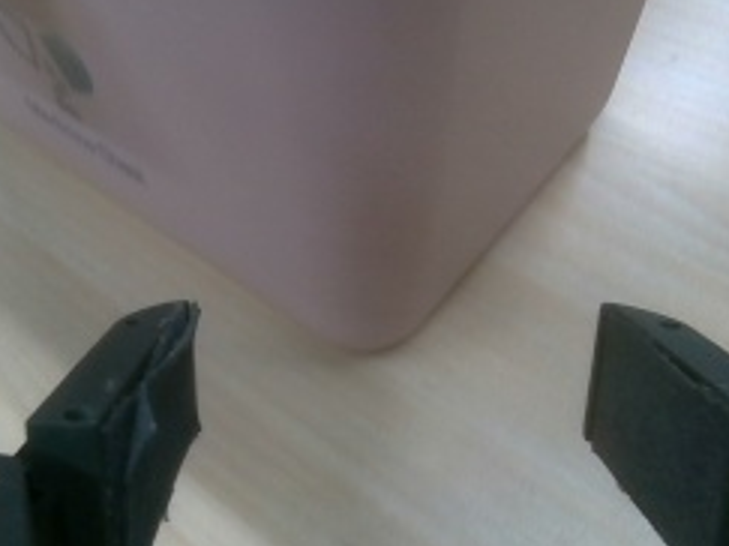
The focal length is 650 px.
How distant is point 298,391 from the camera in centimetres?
18.0

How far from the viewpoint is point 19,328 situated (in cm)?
19.5

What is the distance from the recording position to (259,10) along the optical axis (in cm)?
11.1

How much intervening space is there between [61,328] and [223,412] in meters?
0.061

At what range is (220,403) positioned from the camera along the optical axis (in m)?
0.178

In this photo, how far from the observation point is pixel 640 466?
3.54 inches

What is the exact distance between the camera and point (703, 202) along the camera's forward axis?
217 mm

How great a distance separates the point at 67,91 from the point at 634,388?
6.64 inches

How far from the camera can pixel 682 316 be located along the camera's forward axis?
19.1cm

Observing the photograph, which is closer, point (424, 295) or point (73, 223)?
point (424, 295)

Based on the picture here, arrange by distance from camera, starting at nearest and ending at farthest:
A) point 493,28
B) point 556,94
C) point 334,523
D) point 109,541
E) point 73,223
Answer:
point 109,541 → point 493,28 → point 334,523 → point 556,94 → point 73,223

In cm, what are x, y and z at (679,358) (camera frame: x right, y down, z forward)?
(3.9, 1.1, 8.3)

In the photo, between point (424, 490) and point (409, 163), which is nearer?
point (409, 163)

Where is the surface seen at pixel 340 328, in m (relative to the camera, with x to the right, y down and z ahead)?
(-0.007, 0.015, 0.179)

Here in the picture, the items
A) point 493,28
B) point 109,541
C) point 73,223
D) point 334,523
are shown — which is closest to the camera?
point 109,541

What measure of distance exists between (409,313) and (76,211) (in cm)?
12.6

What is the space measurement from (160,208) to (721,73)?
213 millimetres

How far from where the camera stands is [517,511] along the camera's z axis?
159 mm

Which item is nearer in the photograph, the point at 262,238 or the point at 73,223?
the point at 262,238

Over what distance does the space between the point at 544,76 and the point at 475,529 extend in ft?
0.369

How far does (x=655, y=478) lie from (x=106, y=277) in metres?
0.172

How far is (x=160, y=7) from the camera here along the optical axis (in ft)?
0.419

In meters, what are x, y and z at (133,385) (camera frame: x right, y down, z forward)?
(-0.027, 0.013, 0.075)
